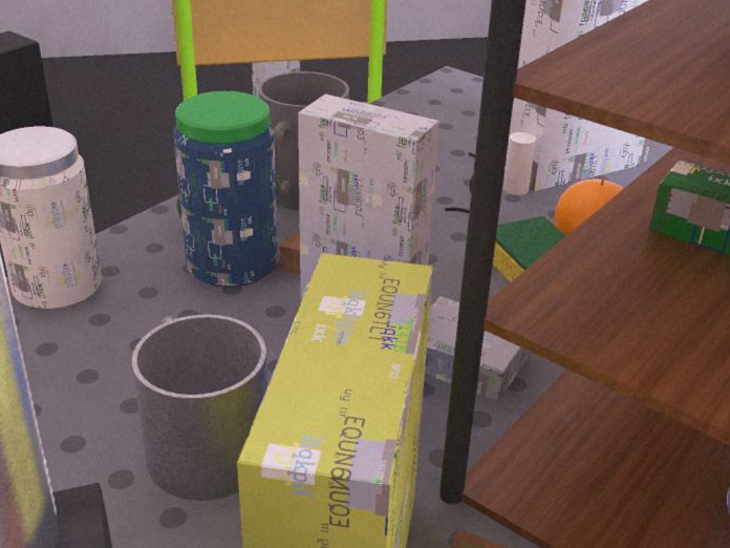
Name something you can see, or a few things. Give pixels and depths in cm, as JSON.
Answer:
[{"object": "jar", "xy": [43, 216], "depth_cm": 70.1}, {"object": "mug", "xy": [202, 424], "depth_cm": 55.2}, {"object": "box", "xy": [364, 183], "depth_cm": 65.8}]

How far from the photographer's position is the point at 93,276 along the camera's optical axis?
2.500 ft

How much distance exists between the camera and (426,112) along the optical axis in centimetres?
111.5

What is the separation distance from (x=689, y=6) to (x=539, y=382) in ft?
0.97

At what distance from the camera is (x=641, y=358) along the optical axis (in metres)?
0.49

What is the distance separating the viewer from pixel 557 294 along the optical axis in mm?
534

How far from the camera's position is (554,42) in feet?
2.83

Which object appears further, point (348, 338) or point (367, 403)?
point (348, 338)

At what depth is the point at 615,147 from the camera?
97.6cm

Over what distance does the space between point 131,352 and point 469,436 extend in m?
0.29

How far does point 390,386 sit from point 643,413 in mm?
320

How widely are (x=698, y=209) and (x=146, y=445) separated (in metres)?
0.39

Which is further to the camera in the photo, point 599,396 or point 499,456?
point 599,396

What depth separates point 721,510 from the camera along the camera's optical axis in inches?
22.98

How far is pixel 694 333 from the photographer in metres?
0.51

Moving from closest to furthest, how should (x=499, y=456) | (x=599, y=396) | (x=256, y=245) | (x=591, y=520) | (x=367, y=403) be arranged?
(x=367, y=403)
(x=591, y=520)
(x=499, y=456)
(x=599, y=396)
(x=256, y=245)

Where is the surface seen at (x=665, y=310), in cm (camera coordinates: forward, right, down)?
(52.4, 17.5, 2.1)

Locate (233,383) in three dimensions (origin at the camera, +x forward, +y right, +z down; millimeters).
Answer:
(635, -93, 77)
